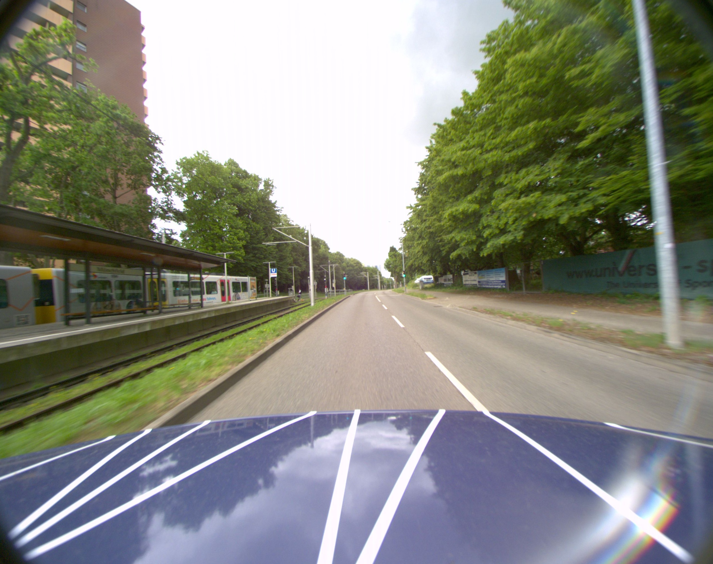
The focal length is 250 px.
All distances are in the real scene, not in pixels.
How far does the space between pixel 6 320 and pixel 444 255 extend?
23.4 meters

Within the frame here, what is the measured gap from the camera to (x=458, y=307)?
14270 millimetres

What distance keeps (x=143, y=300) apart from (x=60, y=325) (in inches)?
186

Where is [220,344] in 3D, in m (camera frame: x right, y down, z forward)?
(-5.50, 2.40, 10.02)

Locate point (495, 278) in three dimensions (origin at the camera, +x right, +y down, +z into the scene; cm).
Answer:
(1144, -51, 2076)

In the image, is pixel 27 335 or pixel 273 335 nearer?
pixel 273 335

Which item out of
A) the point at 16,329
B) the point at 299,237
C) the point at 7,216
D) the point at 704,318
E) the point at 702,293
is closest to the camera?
the point at 7,216

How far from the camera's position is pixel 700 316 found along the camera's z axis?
6958mm

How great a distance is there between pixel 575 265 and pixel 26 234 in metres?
20.9

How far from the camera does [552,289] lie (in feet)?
46.6

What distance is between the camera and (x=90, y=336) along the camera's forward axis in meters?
7.28

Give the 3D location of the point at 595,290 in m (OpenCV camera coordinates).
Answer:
(10.84, 0.28, 11.41)

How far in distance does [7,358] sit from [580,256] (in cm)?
2200

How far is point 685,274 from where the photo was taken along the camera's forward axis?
8150 mm

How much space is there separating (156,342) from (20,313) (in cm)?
538

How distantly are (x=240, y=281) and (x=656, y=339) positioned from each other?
28130 mm

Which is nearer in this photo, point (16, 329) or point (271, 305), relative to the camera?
point (16, 329)

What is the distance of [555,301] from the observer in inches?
487

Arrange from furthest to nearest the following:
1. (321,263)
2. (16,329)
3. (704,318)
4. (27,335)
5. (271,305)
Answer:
(321,263) → (271,305) → (16,329) → (27,335) → (704,318)

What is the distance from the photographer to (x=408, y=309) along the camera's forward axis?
48.3ft

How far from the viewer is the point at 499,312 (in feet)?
35.9

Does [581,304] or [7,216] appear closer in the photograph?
[7,216]

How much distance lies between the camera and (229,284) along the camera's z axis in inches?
953
